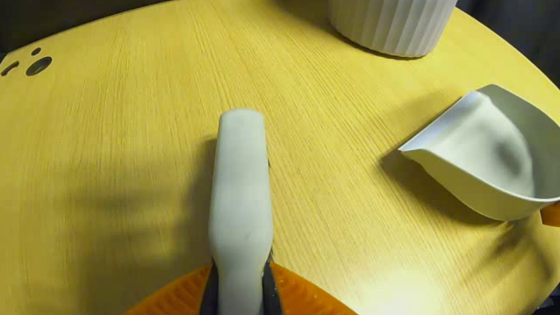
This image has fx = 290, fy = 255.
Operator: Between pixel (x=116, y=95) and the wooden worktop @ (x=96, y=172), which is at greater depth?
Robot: It would be pixel (x=116, y=95).
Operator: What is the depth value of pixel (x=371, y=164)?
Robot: Estimated at 23.3 cm.
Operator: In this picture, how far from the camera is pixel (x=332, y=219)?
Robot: Around 20.4 cm.
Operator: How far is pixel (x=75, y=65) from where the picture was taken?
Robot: The depth is 29.1 cm.
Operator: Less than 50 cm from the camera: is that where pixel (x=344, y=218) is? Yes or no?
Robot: Yes
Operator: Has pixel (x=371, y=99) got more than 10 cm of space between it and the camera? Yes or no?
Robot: Yes
